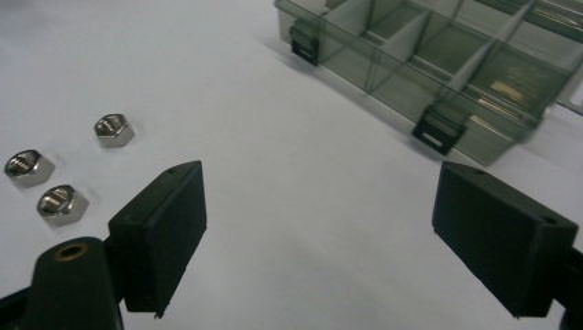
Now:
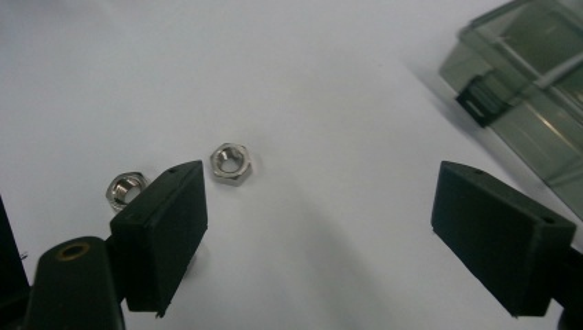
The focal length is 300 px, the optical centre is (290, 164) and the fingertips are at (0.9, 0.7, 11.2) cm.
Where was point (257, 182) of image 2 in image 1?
[139, 140]
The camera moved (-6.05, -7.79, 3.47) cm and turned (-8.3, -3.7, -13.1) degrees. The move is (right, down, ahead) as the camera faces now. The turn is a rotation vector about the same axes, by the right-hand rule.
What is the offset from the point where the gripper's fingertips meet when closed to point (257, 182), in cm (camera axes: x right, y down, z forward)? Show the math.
In image 1: (139, 140)
Lens distortion: small
Corrected for the turn = (139, 140) rotated by (8.3, 3.7, 13.1) degrees = (173, 65)
Shift in y = 65 − 182 = -117 px
Pixels from centre = 65 − 164 = -99 px
Depth = (focal length × move down − pixels from centre × move ahead) / shift = (300 × (-7.79) − (-99) × 3.47) / (-117) = (-2337 − (-343.53)) / (-117) = -1993.47 / (-117) = 17.0 cm
Right of the camera = (x − centre x) × depth / focal length = (257 − 290) × 17.0 / 300 = -1.9 cm
Down from the camera = (y − centre y) × depth / focal length = (182 − 164) × 17.0 / 300 = 1.0 cm
Offset = (right, down, depth) − fingertips = (-1.9, 1.0, 17.0) − (0.9, 0.7, 11.2) = (-2.8, 0.3, 5.8) cm
Between the fingers? no
